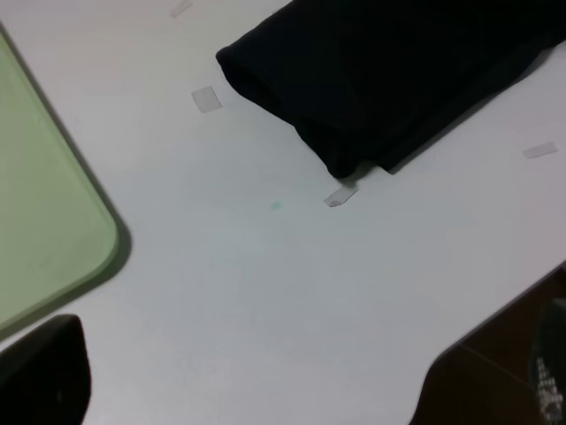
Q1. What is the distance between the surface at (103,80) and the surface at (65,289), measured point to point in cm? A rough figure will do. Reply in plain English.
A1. Straight-line distance, the surface at (103,80) to the surface at (65,289): 21 centimeters.

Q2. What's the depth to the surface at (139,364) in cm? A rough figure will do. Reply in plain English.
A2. The photo places the surface at (139,364) at a depth of 36 centimeters.

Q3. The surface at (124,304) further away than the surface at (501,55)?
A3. No.

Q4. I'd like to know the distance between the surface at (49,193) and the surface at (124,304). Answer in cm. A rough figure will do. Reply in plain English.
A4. The estimated distance from the surface at (124,304) to the surface at (49,193) is 12 centimeters.

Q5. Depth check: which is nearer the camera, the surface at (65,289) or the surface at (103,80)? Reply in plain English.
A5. For the surface at (65,289) versus the surface at (103,80), closer to the camera is the surface at (65,289).

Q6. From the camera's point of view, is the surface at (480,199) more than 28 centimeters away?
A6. Yes.

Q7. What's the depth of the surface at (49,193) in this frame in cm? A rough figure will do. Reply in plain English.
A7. Looking through the camera, the surface at (49,193) is about 44 centimeters away.

